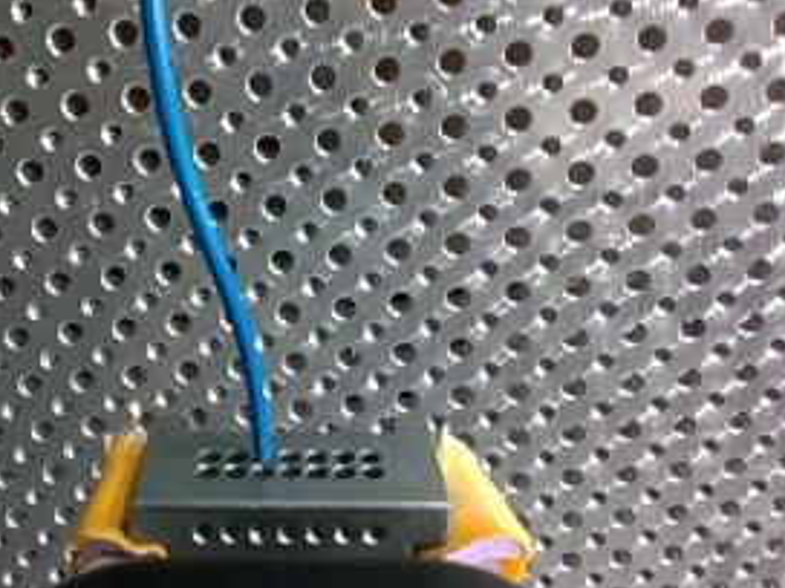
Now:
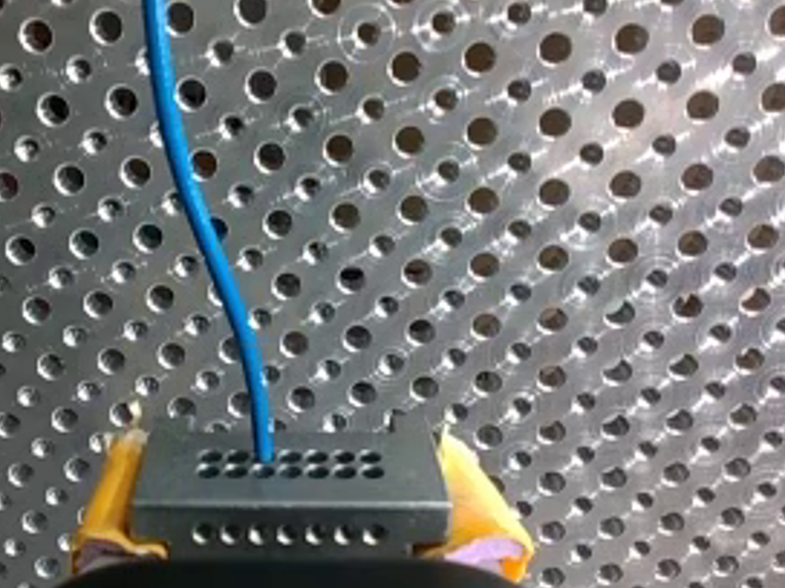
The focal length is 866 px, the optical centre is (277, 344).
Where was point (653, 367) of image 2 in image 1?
[662, 379]
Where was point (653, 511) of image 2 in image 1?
[660, 504]
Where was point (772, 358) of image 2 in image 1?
[765, 372]
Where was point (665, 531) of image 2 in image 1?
[670, 521]
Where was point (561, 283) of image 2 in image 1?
[583, 308]
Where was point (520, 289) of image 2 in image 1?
[548, 312]
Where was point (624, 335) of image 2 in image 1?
[638, 352]
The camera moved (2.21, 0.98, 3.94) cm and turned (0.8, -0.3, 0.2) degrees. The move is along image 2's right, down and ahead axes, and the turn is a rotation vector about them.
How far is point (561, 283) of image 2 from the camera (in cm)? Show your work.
Same point in image 1: (583, 308)
Lens distortion: small
With the camera's turn undone = (583, 308) rotated by (-0.8, 0.3, -0.2) degrees = (588, 319)
Disparity in y = 319 - 283 = 36 px
Pixels from centre = 319 - 344 = -25 px
Depth = (focal length * move down - pixels from centre * move ahead) / disparity = (866 * 0.98 - (-25) * 3.94) / 36 = (848.68 - (-98.5)) / 36 = 947.18 / 36 = 26.3 cm
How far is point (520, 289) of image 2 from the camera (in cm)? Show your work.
Same point in image 1: (548, 312)
Lens distortion: small
With the camera's turn undone = (548, 312) rotated by (-0.8, 0.3, -0.2) degrees = (553, 323)
Disparity in y = 323 - 289 = 34 px
Pixels from centre = 323 - 344 = -21 px
Depth = (focal length * move down - pixels from centre * move ahead) / disparity = (866 * 0.98 - (-21) * 3.94) / 34 = (848.68 - (-82.74)) / 34 = 931.42 / 34 = 27.4 cm
